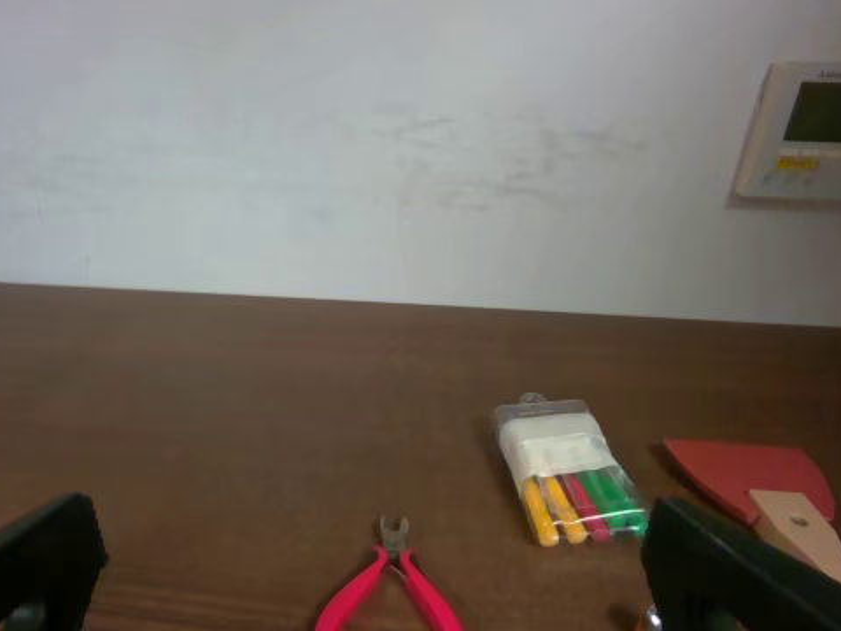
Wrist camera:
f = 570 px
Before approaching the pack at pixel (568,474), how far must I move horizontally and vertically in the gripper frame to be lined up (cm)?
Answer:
right by 12.2 centimetres, then down by 16.1 centimetres
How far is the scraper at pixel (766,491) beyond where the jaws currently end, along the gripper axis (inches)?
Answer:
8.2 inches
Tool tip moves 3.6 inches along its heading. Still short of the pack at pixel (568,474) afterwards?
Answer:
yes
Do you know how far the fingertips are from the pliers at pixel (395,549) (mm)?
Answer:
240 millimetres
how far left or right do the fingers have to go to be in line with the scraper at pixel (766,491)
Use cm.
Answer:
right by 25.2 centimetres
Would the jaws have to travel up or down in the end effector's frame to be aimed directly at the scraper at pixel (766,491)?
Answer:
down
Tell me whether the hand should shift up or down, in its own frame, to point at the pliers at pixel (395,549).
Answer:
down
